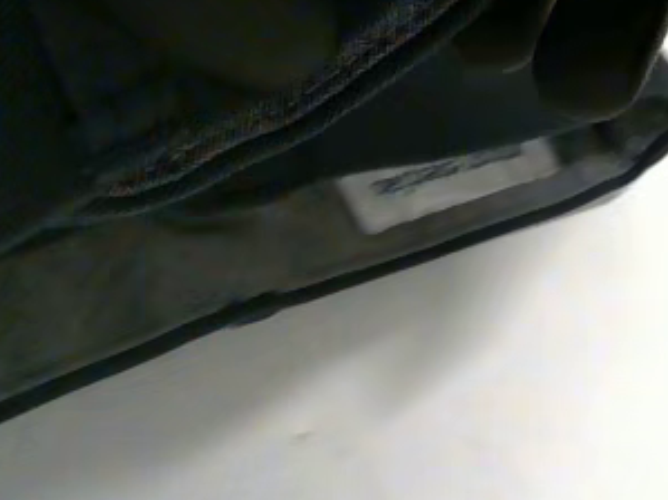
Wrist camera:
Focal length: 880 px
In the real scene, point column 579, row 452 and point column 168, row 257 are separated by 10.5 cm, point to point.
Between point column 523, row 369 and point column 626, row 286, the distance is 5.1 cm.
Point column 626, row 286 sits 23.8 cm from the camera.
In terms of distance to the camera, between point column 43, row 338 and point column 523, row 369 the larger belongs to point column 523, row 369.
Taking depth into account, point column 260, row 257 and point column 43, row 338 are 4.4 cm apart.
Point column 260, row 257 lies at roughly 17.9 cm from the camera.
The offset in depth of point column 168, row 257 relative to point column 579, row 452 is -3.7 cm.
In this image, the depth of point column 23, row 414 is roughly 14.8 cm.
